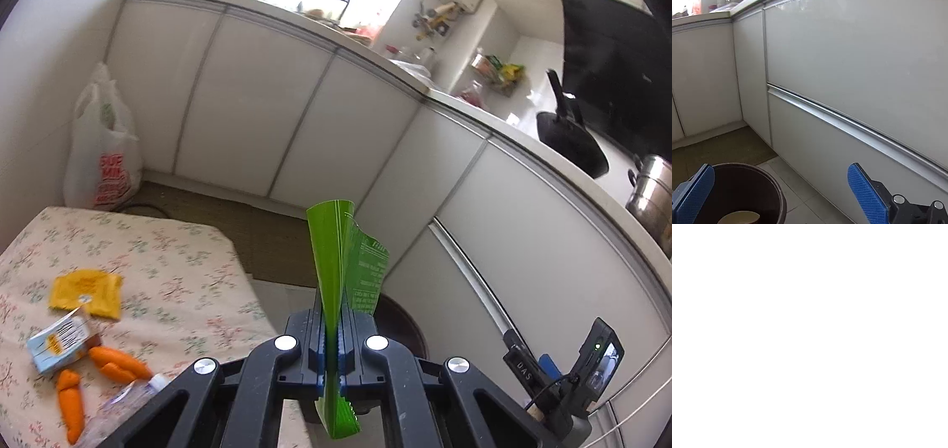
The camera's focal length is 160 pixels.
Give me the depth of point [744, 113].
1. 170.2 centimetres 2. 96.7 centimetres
2.
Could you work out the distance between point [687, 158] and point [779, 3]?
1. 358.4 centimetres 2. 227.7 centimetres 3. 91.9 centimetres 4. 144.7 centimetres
3.
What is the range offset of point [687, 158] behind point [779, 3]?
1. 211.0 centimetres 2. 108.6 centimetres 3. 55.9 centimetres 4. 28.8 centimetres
4.
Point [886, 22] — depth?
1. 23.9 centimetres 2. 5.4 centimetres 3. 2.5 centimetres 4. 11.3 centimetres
1.
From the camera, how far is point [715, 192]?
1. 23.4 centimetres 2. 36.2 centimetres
2.
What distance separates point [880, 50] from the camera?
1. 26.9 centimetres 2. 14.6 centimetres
1.
